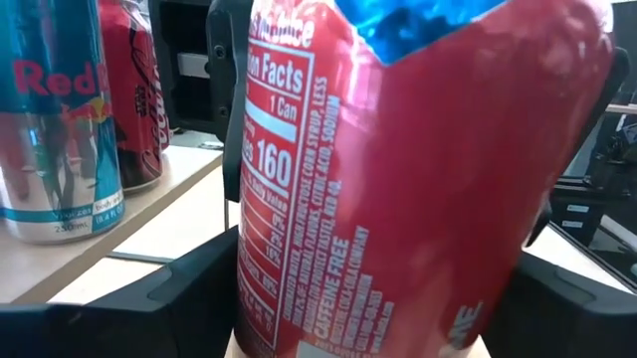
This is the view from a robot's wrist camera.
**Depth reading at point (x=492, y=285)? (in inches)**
About 2.4 inches from the camera.

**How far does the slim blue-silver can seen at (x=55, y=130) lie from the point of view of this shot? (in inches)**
I'd say 5.6 inches.

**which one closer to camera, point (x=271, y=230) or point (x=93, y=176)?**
Closer: point (x=271, y=230)

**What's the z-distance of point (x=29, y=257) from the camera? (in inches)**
About 5.9 inches from the camera.

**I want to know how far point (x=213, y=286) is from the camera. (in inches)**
That's 2.9 inches.

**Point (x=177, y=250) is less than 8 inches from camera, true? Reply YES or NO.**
NO

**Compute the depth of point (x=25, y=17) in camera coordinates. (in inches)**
About 5.0 inches.

